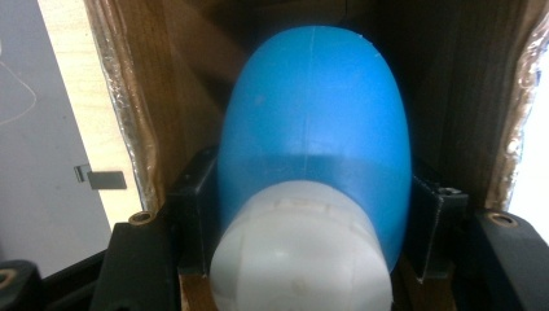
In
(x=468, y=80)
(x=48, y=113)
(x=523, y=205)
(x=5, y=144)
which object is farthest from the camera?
(x=5, y=144)

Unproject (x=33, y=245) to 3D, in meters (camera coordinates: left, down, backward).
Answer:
(1.129, 0.419, -1.302)

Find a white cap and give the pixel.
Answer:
(301, 245)

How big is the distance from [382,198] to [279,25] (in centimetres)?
19.2

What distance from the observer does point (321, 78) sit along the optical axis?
73mm

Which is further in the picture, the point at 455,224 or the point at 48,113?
the point at 48,113

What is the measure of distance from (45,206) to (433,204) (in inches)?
60.81

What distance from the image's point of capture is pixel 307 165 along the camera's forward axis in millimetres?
69

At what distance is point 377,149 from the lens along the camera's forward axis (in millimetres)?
71

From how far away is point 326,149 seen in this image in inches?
2.69

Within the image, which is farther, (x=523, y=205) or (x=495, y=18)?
(x=523, y=205)

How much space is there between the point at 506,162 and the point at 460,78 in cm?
3.3

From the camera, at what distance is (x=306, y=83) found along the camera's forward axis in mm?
72

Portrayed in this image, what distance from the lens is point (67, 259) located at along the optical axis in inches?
51.05

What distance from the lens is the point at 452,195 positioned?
6.8cm

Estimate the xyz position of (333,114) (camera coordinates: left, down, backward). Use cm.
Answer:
(-1.5, -1.0, -7.0)

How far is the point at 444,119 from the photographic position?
0.097m

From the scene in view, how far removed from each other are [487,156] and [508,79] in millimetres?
19
